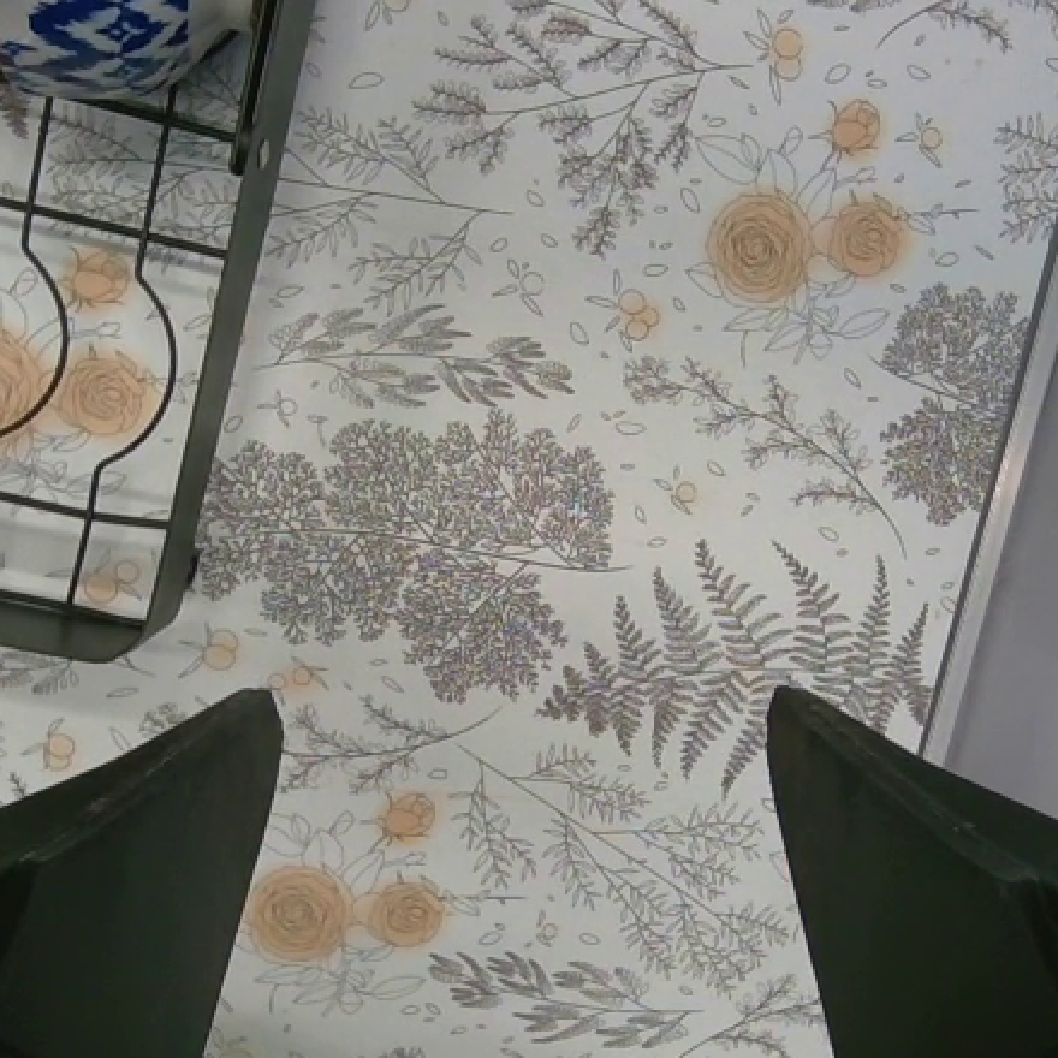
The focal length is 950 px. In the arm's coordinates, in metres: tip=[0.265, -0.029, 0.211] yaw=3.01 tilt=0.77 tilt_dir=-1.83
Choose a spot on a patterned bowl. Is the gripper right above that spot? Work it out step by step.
Patterned bowl: at (82, 49)
Spot straight below the gripper: (464, 579)
Offset right in the image: about -0.100 m
Offset up in the image: about 0.145 m
Image right, in the arm's axes = (cos(yaw), sin(yaw)) = (cos(3.01), sin(3.01)) = (-0.991, 0.131)
Image up, in the arm's axes = (-sin(yaw), cos(yaw)) = (-0.131, -0.991)
Move = offset right * image right + offset up * image up = -0.100 * (-0.991, 0.131) + 0.145 * (-0.131, -0.991) = (0.080, -0.157) m
Goal = tip + move = (0.265, -0.029) + (0.080, -0.157) = (0.345, -0.186) m
Distance to move = sqrt(0.080^2 + (-0.157)^2) = 0.176 m
Lined up (within 0.02 m)? 0.176 >= 0.02, so no
